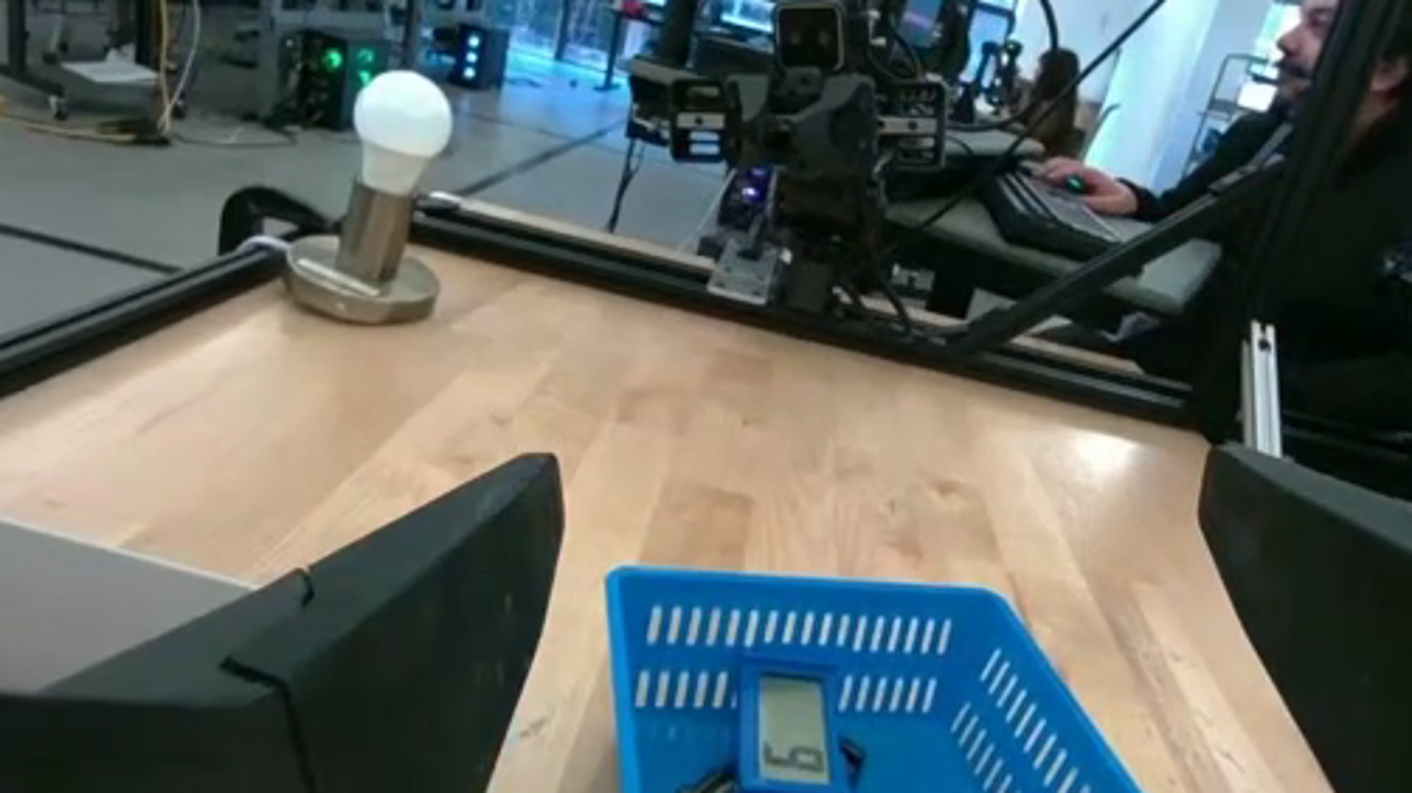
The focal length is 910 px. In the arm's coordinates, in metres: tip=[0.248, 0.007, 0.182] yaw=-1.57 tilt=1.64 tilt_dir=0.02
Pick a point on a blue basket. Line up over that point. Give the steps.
Blue basket: at (966, 721)
Spot straight below the gripper: below the image
Gap right in the image ≈ 0.096 m
Gap up in the image ≈ 0.189 m
Image right, in the arm's axes = (cos(yaw), sin(yaw)) = (cos(-1.57), sin(-1.57)) = (0.001, -1.000)
Image up, in the arm's axes = (-sin(yaw), cos(yaw)) = (1.000, 0.001)
Move = gap right × image right + gap up × image up = 0.096 × (0.001, -1.000) + 0.189 × (1.000, 0.001) = (0.189, -0.096) m
Target = tip + move = (0.248, 0.007) + (0.189, -0.096) = (0.437, -0.089) m
Length of the move = √(0.189² + (-0.096)²) = 0.212 m
Lined up already (within 0.02 m)? 0.212 ≥ 0.02, so no
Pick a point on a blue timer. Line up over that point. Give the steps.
Blue timer: at (791, 757)
Spot straight below the gripper: below the image
Gap right in the image ≈ 0.026 m
Gap up in the image ≈ 0.136 m
Image right, in the arm's axes = (cos(yaw), sin(yaw)) = (cos(-1.57), sin(-1.57)) = (0.001, -1.000)
Image up, in the arm's axes = (-sin(yaw), cos(yaw)) = (1.000, 0.001)
Move = gap right × image right + gap up × image up = 0.026 × (0.001, -1.000) + 0.136 × (1.000, 0.001) = (0.136, -0.026) m
Target = tip + move = (0.248, 0.007) + (0.136, -0.026) = (0.384, -0.019) m
Length of the move = √(0.136² + (-0.026)²) = 0.138 m
Lined up already (within 0.02 m)? 0.138 ≥ 0.02, so no
